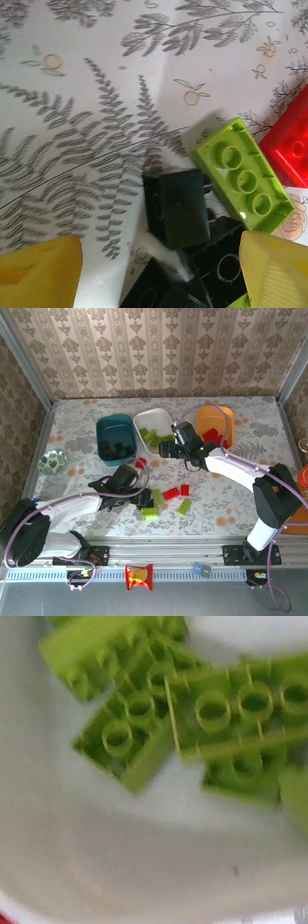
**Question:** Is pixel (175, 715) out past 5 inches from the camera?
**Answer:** Yes.

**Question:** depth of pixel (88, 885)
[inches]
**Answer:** About 9.1 inches.

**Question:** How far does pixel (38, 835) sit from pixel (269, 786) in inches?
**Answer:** About 3.8 inches.

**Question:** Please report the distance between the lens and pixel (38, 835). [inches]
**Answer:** About 8.7 inches.

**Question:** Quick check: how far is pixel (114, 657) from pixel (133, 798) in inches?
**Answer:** About 2.5 inches.

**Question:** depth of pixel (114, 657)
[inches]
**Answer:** About 9.5 inches.

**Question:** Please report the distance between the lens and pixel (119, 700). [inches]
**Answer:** About 9.3 inches.

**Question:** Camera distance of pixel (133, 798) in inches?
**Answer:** About 9.4 inches.

